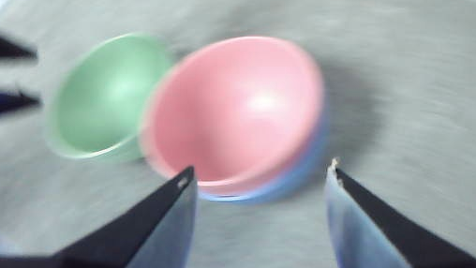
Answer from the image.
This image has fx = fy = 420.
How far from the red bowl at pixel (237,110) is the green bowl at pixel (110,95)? Approximately 179 mm.
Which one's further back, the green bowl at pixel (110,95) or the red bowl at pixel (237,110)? The green bowl.
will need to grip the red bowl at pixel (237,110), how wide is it Approximately 147 mm.
